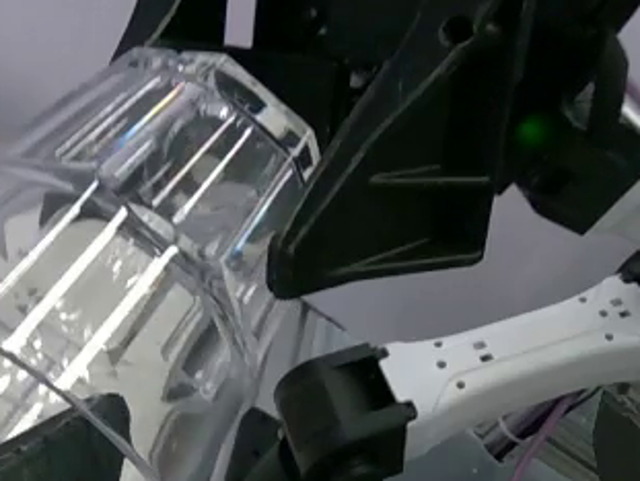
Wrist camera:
Which one is more in the foreground, the spot at (583, 13) or the spot at (103, 346)? Answer in a sentence. Answer: Depth-wise, of the spot at (583, 13) and the spot at (103, 346), the nearer is the spot at (103, 346).
Which one is more in the foreground, the spot at (231, 227) or the spot at (468, 181)? Answer in a sentence. Answer: Depth-wise, of the spot at (231, 227) and the spot at (468, 181), the nearer is the spot at (231, 227).
Which one is more in the foreground, the spot at (169, 416) or the spot at (359, 266)? Answer in a sentence. Answer: Depth-wise, of the spot at (169, 416) and the spot at (359, 266), the nearer is the spot at (169, 416).
what is distance of the spot at (297, 360) to the camera
In centimeters, please. Round it. Answer in a sentence. Answer: From where the picture was taken, the spot at (297, 360) is about 73 centimeters away.
How far would I have to move to get from the spot at (468, 181) to the spot at (231, 227) in a straight line (centimeters)? Round it. Answer in a sentence. Answer: distance from the spot at (468, 181) to the spot at (231, 227) is roughly 7 centimeters
Report the point-to-point distance between the spot at (583, 13) and the spot at (359, 266). In centimeters, please. Round it. Answer in a sentence. Answer: The distance separating the spot at (583, 13) and the spot at (359, 266) is roughly 16 centimeters.
